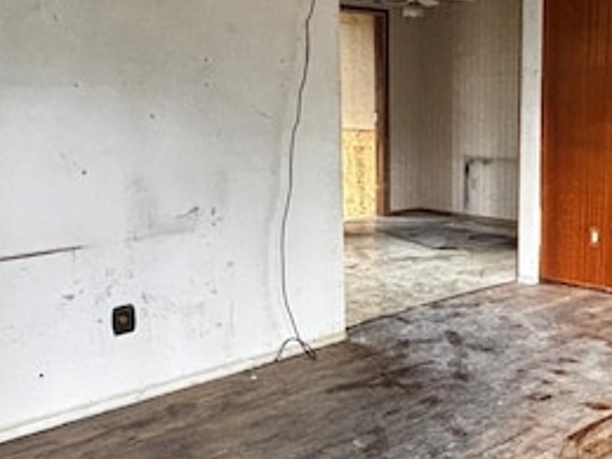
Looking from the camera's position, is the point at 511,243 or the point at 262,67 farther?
the point at 511,243

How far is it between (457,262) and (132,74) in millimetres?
3713

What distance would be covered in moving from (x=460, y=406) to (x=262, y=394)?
968 mm

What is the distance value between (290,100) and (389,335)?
1.51 m

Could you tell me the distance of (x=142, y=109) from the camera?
4.03 metres

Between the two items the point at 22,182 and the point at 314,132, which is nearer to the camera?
the point at 22,182

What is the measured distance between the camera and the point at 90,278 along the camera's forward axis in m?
3.96

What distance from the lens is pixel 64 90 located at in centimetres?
380

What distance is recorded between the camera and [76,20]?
3794 mm

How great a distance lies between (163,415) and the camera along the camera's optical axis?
13.1 feet

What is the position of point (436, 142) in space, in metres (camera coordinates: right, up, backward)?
(1.51, 1.00, -9.40)

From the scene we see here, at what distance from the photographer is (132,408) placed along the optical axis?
4.09m

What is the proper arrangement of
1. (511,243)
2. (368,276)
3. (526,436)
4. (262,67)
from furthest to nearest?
(511,243) → (368,276) → (262,67) → (526,436)

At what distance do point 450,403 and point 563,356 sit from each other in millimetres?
911

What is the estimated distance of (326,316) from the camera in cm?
486

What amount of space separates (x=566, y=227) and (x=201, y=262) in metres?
2.85

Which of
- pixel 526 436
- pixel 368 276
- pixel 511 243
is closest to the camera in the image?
pixel 526 436

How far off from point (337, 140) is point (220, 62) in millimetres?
833

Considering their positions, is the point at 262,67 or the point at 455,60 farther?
the point at 455,60

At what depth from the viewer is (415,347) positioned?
4.70m

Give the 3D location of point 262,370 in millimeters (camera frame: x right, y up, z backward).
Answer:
(-198, -730, -4502)

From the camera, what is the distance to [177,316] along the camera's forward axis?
168 inches

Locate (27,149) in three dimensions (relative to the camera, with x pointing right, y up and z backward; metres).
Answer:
(-1.11, 0.34, -3.73)
